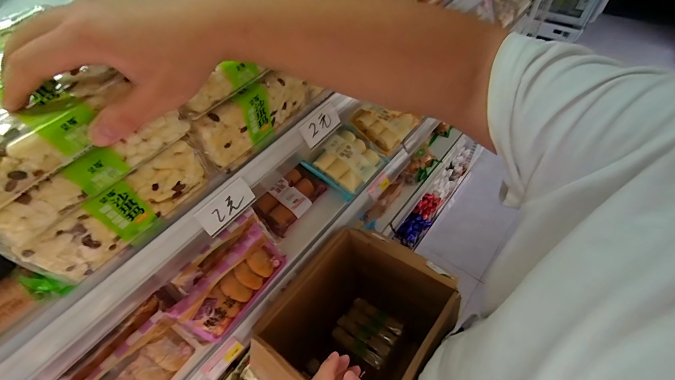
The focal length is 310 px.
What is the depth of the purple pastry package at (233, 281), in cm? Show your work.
Endpoints: (273, 242), (188, 329)
True span ≈ 21.6 cm
Span in pixels = √((273 - 188)² + (329 - 242)²) = 122 px
Depth = focal length · true span / span in pixels = 310 · 21.6 / 122 = 54.9 cm
